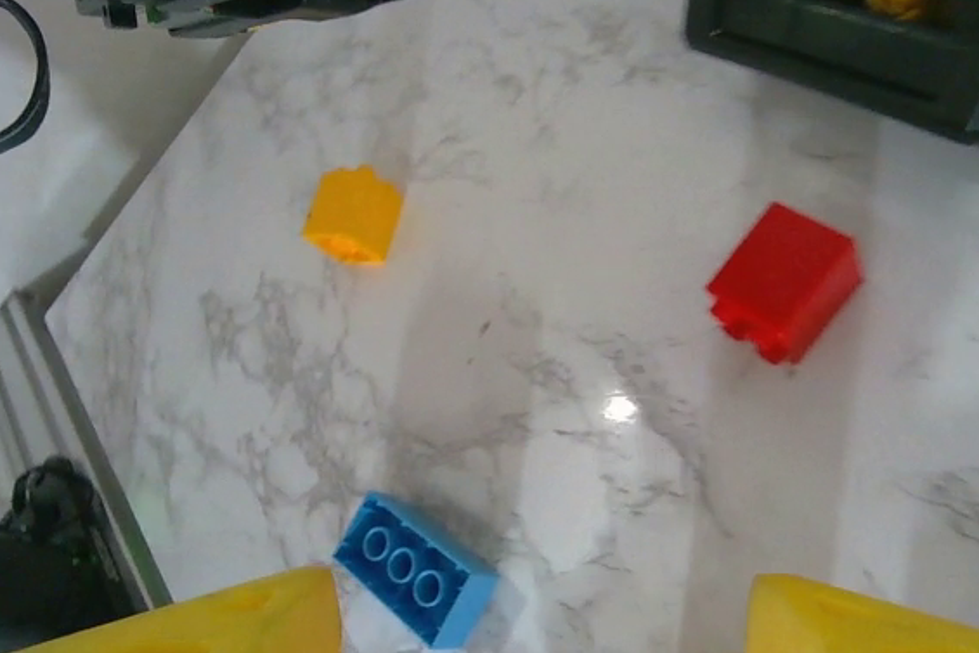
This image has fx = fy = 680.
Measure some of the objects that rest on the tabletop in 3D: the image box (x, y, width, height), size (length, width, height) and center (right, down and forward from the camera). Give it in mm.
- red toy brick: [707, 203, 156, 161]; [44, 33, 32]; [101, -10, 226] mm

